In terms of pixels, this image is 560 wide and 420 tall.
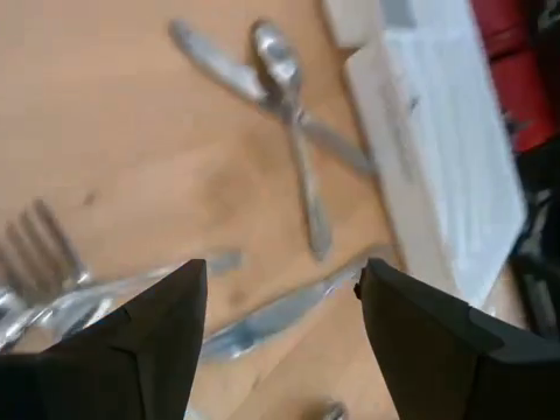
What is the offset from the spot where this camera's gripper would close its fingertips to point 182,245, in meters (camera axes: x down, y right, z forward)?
(-0.001, -0.053, 0.087)

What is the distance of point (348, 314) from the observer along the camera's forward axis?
29.5 cm

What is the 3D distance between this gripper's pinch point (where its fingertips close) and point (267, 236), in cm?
13.5

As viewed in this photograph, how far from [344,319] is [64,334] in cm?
20.0

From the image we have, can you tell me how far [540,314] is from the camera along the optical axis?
643 millimetres

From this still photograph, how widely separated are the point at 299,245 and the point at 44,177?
164 mm

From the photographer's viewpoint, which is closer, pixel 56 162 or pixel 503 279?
pixel 56 162

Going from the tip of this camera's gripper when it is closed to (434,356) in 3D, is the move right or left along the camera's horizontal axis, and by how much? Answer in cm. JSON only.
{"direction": "right", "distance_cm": 2.7}

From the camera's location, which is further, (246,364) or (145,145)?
(246,364)

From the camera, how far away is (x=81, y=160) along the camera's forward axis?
16.4cm

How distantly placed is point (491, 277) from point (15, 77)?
0.434m

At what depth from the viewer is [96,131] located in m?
0.173

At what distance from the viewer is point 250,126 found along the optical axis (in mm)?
251

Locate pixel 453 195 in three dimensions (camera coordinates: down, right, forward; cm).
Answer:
(-1.5, 18.0, 40.9)

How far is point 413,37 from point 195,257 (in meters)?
0.319

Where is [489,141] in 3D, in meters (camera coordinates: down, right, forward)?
(-0.090, 0.274, 0.517)

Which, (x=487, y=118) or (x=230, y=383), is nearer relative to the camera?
(x=230, y=383)

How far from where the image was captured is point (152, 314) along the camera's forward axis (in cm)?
7.1

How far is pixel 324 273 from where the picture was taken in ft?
0.921

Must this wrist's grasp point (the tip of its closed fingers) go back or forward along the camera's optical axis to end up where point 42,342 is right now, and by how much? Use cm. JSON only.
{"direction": "forward", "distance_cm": 3.0}

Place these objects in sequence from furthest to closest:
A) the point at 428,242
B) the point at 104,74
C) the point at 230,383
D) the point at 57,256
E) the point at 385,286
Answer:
the point at 428,242 → the point at 230,383 → the point at 104,74 → the point at 57,256 → the point at 385,286

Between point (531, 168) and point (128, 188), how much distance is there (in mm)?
605

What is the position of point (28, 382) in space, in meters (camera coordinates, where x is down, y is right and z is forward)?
(0.017, -0.024, 0.034)

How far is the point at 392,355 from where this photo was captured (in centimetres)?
9.0

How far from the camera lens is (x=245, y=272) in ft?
0.739

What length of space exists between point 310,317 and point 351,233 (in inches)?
3.38

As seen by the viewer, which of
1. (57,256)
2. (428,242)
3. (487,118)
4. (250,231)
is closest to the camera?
(57,256)
